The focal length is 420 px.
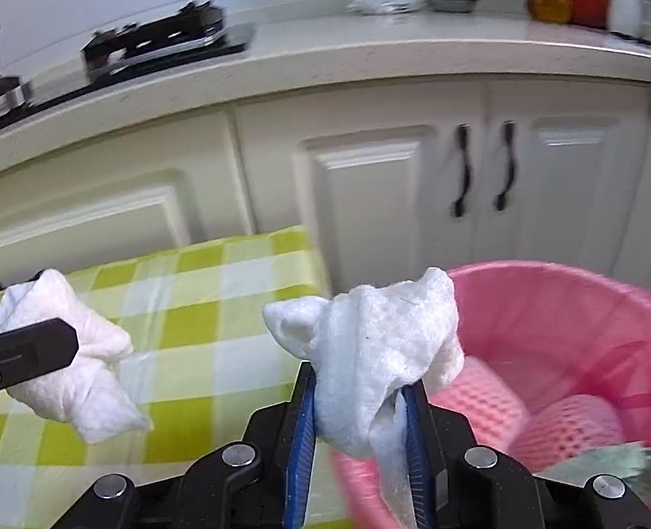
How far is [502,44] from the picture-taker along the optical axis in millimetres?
385

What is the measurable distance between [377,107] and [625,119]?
38.5 centimetres

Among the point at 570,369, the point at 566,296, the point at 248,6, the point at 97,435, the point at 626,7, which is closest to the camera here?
the point at 97,435

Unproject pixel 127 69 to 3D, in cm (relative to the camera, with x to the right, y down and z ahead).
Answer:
(-26.3, -25.4, 46.7)

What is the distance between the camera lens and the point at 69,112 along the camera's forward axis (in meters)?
0.366

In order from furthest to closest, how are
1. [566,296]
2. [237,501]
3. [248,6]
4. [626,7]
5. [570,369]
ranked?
[248,6] > [626,7] > [570,369] > [566,296] > [237,501]

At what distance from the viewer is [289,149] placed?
18.37 inches

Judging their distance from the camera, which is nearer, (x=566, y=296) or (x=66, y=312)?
(x=66, y=312)

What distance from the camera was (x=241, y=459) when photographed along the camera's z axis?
7.7 cm

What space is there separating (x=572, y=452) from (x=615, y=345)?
0.087m

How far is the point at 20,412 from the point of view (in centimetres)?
30.9

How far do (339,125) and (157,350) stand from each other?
0.305 m

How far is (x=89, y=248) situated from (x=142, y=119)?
0.206 metres

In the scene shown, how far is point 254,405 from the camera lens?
305 mm

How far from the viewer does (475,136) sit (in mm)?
482

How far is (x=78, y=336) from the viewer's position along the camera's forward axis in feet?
0.477

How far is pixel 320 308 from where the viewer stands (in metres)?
0.117

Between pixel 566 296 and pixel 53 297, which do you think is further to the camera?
pixel 566 296

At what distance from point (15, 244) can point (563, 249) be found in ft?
2.761

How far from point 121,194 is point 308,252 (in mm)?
243

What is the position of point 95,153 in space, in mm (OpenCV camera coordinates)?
(-267, -128, 423)

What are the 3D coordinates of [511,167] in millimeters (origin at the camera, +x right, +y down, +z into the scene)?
(243, -129, 506)

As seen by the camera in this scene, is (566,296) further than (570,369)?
No
